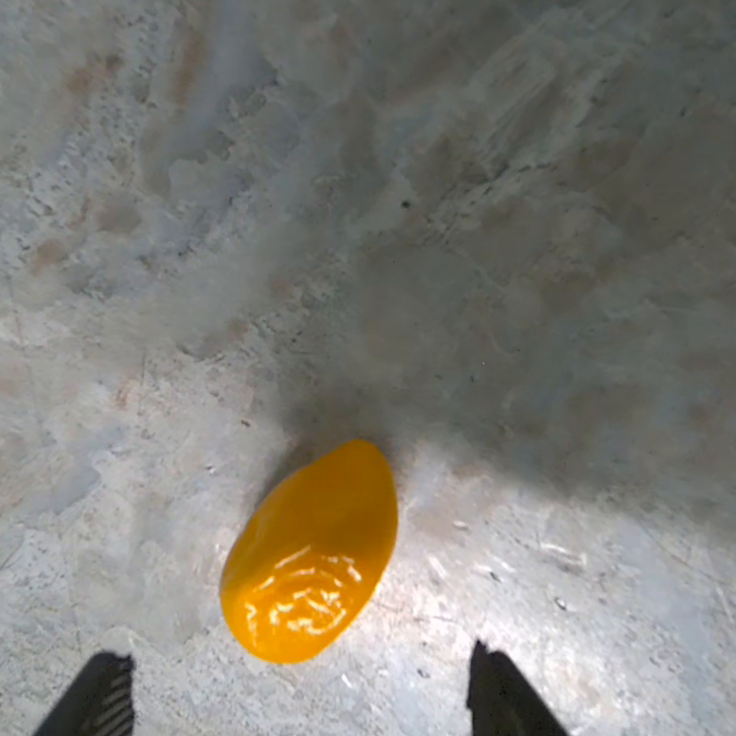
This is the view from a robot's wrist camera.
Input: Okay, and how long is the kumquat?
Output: 3.8 centimetres
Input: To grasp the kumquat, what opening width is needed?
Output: 2.3 centimetres
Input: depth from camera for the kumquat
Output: 11.2 centimetres
